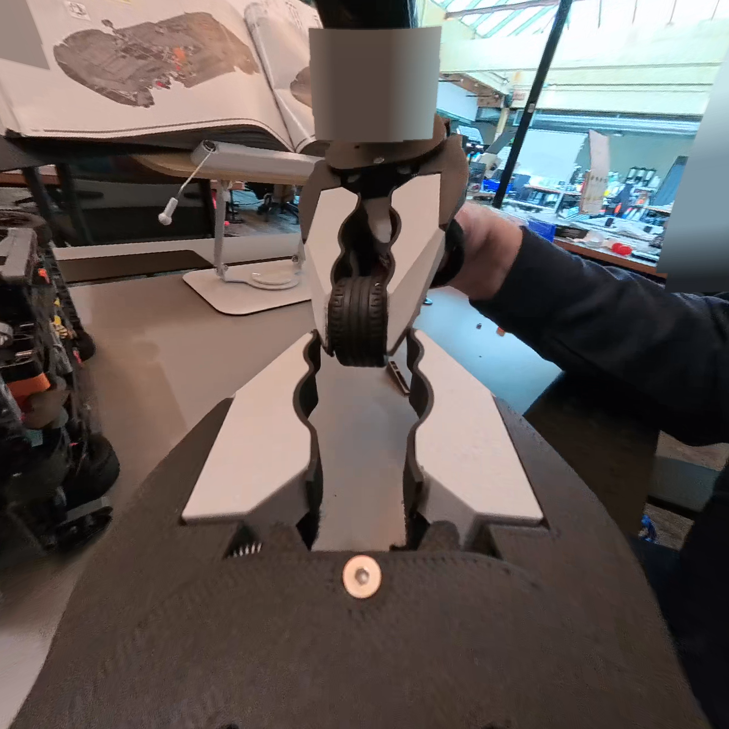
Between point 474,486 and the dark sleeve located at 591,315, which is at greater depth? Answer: The dark sleeve located at 591,315.
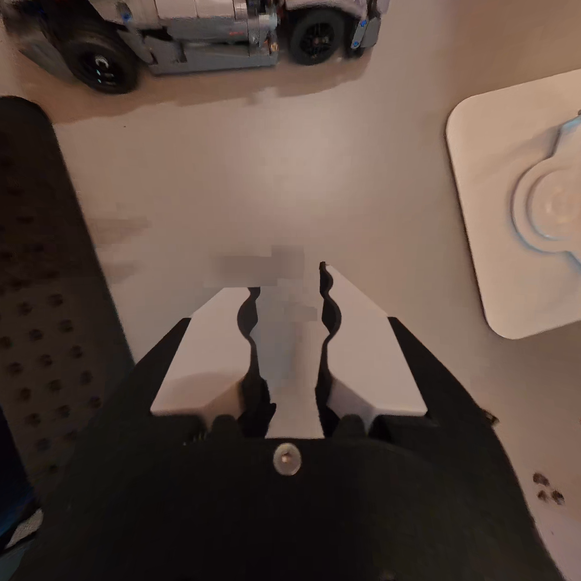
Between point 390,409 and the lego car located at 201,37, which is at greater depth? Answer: The lego car located at 201,37.
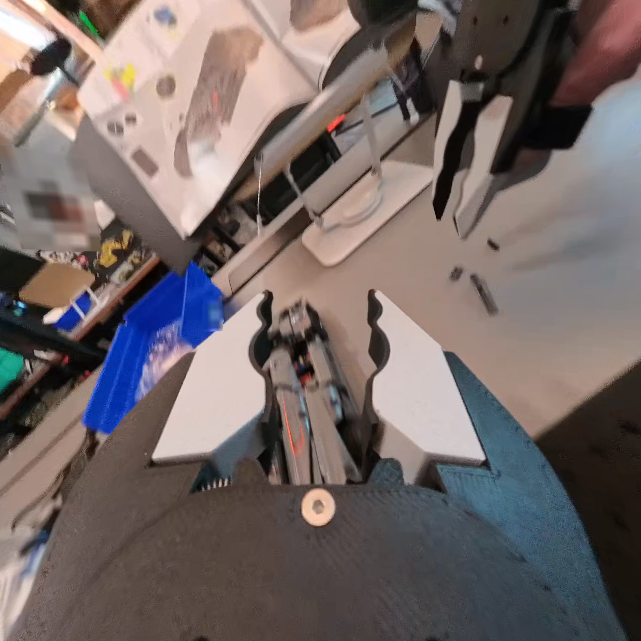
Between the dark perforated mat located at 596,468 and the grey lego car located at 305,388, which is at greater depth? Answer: The grey lego car.
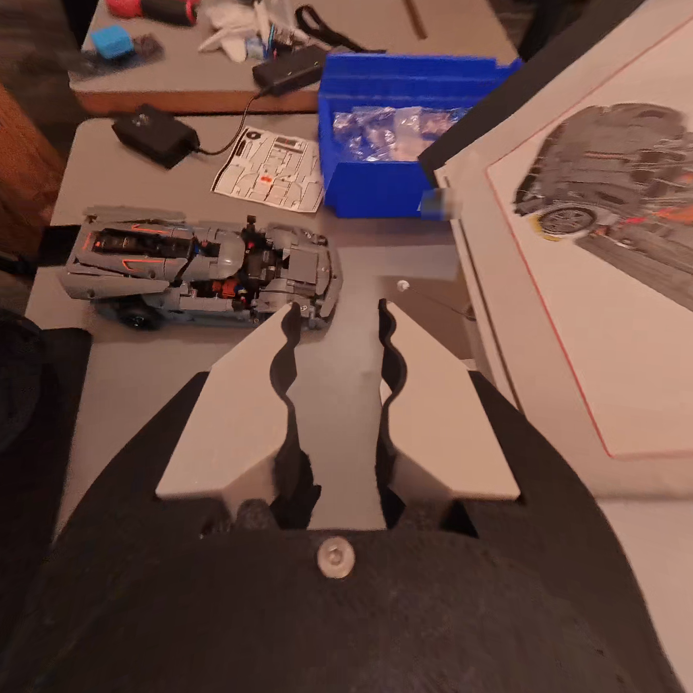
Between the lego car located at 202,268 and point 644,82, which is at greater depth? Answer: The lego car located at 202,268.
